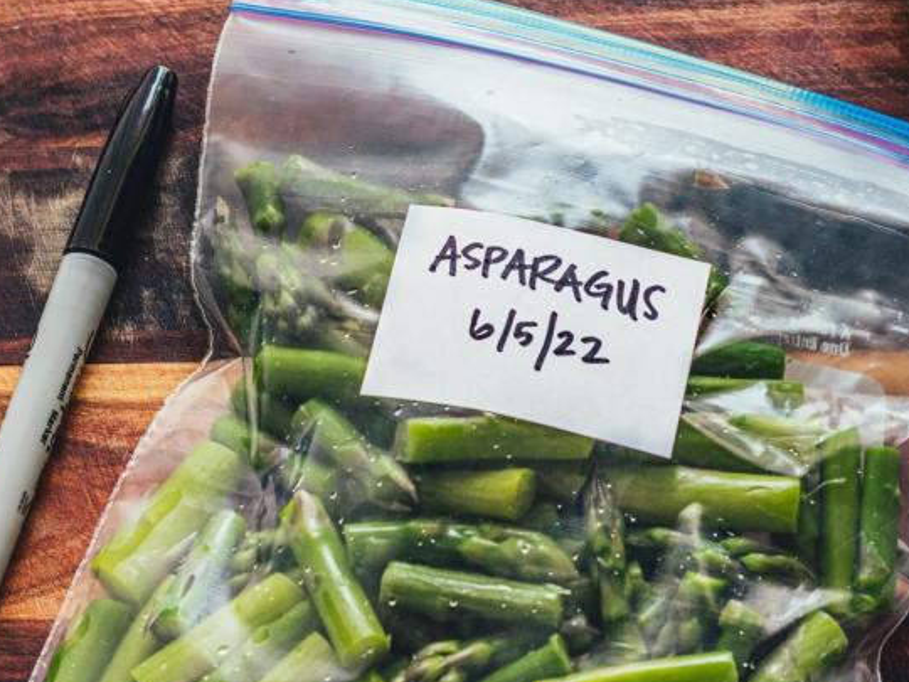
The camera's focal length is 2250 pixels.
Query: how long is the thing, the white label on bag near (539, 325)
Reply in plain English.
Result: Roughly 6.7 centimetres at its longest.
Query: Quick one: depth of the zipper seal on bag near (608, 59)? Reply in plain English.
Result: Its depth is about 52.0 centimetres.
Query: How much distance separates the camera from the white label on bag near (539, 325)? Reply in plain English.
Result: Roughly 48.7 centimetres from the viewpoint.
